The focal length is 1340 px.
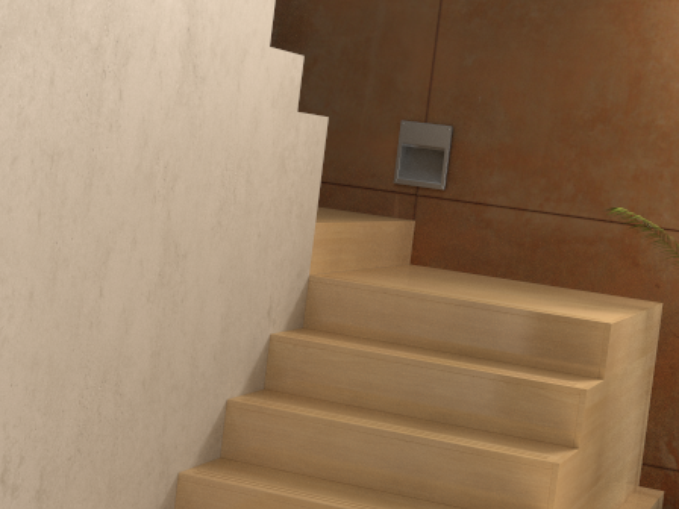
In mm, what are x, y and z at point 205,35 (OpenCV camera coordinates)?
(-365, -601, 3715)

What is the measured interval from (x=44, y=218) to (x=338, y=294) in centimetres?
156

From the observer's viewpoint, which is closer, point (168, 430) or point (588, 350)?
point (168, 430)

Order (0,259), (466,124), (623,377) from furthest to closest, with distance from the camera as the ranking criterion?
(466,124), (623,377), (0,259)

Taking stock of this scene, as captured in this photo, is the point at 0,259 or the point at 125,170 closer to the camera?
the point at 0,259

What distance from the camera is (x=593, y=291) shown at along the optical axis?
5.22 meters

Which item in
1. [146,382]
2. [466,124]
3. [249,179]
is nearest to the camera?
[146,382]

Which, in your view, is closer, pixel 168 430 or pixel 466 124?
pixel 168 430

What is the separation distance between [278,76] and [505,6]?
1.51m

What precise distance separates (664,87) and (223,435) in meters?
2.20

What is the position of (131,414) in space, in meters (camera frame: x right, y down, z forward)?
(-0.55, 0.42, 3.66)

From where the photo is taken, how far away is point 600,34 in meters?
5.18

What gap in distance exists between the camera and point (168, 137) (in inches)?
143

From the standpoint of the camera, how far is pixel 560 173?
5259 millimetres

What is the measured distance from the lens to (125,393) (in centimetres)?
362

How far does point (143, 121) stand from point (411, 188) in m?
2.16

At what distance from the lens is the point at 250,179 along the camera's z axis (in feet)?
13.4

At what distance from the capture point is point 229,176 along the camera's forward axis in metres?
3.97

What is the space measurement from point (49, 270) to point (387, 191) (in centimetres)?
250

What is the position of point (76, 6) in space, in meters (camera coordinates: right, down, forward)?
(-0.60, -0.57, 3.16)

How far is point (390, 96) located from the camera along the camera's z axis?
5.53 metres

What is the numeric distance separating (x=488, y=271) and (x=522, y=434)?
1408 millimetres

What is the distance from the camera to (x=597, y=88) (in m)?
5.19
